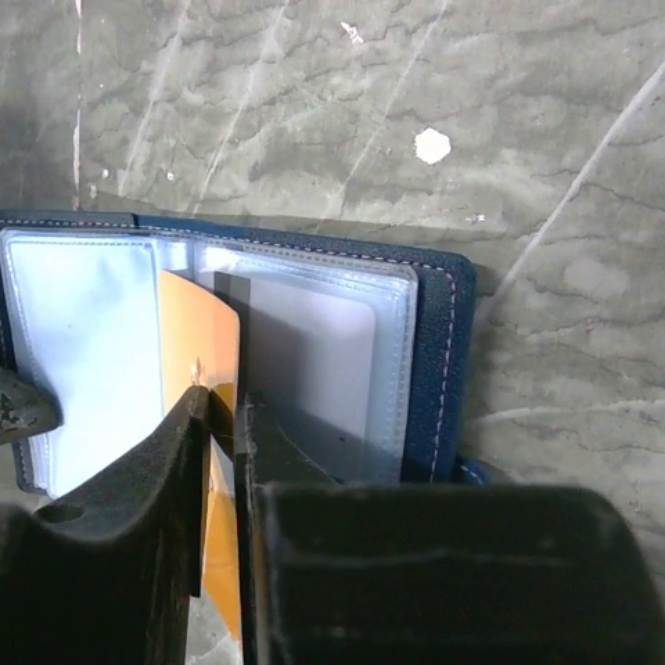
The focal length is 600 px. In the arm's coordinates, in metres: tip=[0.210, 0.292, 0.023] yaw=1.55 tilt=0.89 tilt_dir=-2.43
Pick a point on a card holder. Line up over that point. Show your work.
Card holder: pixel (355, 308)
Going straight down, the gripper lands at: (270, 386)
Gap right in the image ≈ 0.029 m
Gap up in the image ≈ 0.028 m
Image right, in the arm's axes = (cos(yaw), sin(yaw)) = (cos(1.55), sin(1.55)) = (0.021, 1.000)
Image up, in the arm's axes = (-sin(yaw), cos(yaw)) = (-1.000, 0.021)
Move = gap right * image right + gap up * image up = 0.029 * (0.021, 1.000) + 0.028 * (-1.000, 0.021) = (-0.027, 0.030) m
Target = tip + move = (0.210, 0.292) + (-0.027, 0.030) = (0.183, 0.322) m
Length of the move = sqrt((-0.027)^2 + 0.030^2) = 0.040 m
Lined up to begin with (within 0.02 m)? 0.040 >= 0.02, so no
